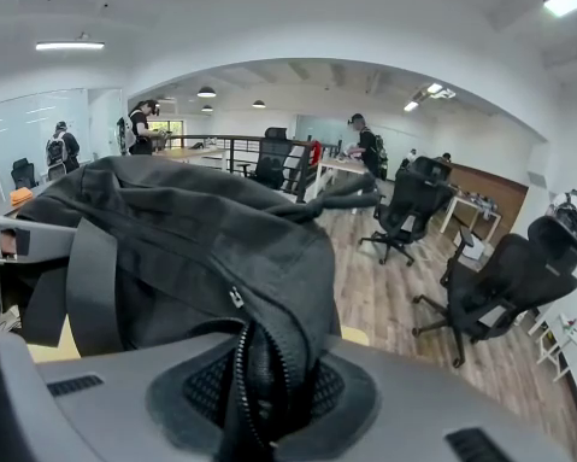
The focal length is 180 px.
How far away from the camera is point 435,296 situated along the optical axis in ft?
5.021

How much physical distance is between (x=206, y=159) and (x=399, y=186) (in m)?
3.271

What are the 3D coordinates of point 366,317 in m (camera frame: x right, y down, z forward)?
(0.604, 0.652, 1.256)

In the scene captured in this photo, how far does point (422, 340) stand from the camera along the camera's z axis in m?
1.088

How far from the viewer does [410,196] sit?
1479 millimetres

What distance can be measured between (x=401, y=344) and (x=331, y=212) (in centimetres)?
223.5

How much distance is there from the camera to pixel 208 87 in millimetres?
4084

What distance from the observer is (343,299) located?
1392 mm

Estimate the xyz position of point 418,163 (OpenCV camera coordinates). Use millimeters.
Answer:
(1073, -553, 1296)

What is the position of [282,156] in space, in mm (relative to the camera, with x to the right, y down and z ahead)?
(-73, -1035, 2414)

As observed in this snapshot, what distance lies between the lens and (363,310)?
131.4cm

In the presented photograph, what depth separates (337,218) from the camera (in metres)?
2.823

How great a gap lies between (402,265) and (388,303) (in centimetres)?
73.8

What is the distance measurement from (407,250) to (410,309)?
1.155 m

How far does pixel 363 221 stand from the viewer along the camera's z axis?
2914mm

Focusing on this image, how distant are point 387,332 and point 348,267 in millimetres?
740

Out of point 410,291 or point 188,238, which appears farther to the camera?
point 410,291

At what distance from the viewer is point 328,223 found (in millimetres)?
2624

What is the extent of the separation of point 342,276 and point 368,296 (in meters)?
0.289
